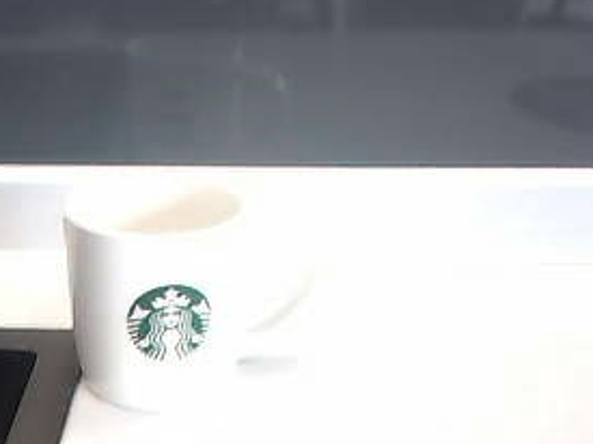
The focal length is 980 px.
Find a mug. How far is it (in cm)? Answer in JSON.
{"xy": [162, 259], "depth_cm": 42.3}
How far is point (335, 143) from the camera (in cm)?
61.1
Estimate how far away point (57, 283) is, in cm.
58.7
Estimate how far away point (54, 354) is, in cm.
50.2
